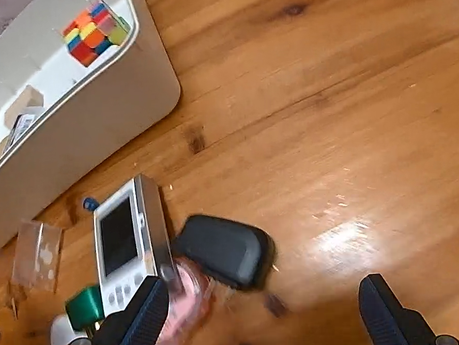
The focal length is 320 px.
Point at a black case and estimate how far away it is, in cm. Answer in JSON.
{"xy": [226, 250], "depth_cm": 17.7}
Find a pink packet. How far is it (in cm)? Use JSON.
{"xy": [188, 306], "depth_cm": 18.2}
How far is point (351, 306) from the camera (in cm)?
17.4
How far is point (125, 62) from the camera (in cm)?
17.0
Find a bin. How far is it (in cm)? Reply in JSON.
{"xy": [63, 140], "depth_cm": 19.6}
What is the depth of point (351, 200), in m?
0.191
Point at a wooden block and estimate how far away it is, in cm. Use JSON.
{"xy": [25, 102], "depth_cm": 28.5}
